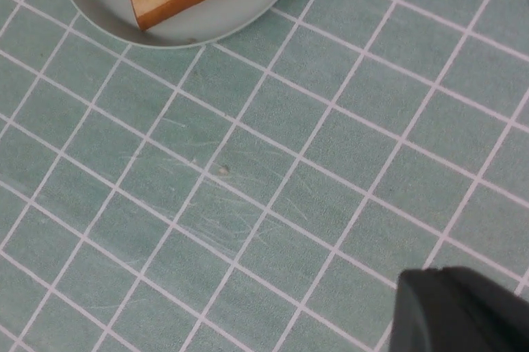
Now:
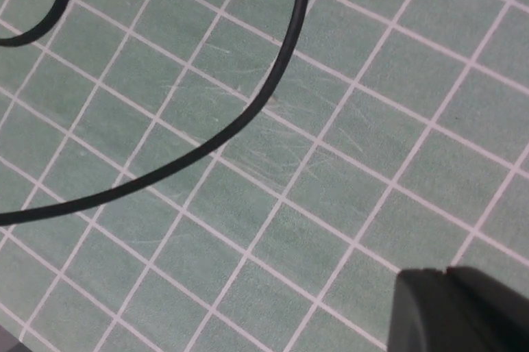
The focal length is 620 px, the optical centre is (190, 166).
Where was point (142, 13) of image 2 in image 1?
[104, 88]
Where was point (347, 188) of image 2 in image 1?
[294, 254]
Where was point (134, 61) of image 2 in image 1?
[96, 134]
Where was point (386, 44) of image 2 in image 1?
[326, 122]
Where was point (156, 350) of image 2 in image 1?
out of view
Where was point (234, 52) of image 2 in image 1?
[189, 126]
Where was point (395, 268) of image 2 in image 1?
[338, 329]
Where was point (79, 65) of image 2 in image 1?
[42, 136]
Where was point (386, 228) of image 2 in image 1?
[330, 292]
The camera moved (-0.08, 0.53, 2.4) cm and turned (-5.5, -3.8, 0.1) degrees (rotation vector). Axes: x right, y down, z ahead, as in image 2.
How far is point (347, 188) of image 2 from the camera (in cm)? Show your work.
Same point in image 1: (294, 254)
Lens distortion: small
Corrected for the turn = (294, 254) rotated by (5.5, 3.8, -0.1) degrees = (336, 194)
Shift in x = 336 - 347 = -11 px
Pixels from centre = 336 - 190 = 146 px
Depth = (focal length · move right - pixels from centre · move ahead) / shift = (620 · (-0.08) - 146 · 2.4) / (-11) = (-49.6 - 350.4) / (-11) = -400 / (-11) = 36.4 cm
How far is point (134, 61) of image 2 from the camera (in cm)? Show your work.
Same point in image 1: (96, 134)
Lens distortion: small
Corrected for the turn = (96, 134) rotated by (5.5, 3.8, -0.1) degrees = (137, 74)
Shift in y = 74 - 61 = 13 px
Pixels from centre = 74 - 166 = -92 px
Depth = (focal length · move down - pixels from centre · move ahead) / shift = (620 · 0.53 - (-92) · 2.4) / 13 = (328.6 - (-220.8)) / 13 = 549.4 / 13 = 42.3 cm
